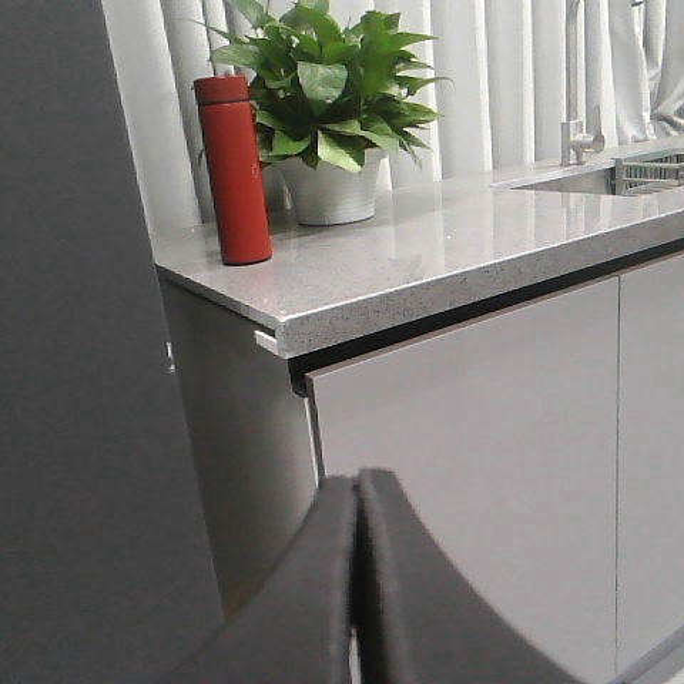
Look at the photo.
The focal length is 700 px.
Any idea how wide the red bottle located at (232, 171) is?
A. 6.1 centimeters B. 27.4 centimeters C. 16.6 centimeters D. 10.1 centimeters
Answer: A.
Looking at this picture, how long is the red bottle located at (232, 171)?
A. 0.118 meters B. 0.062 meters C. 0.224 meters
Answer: C.
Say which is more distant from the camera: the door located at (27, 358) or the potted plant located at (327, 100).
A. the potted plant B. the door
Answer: A.
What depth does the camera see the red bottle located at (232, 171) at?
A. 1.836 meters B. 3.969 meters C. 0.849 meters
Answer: C.
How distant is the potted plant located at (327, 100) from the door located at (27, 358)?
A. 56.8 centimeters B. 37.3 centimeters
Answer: A.
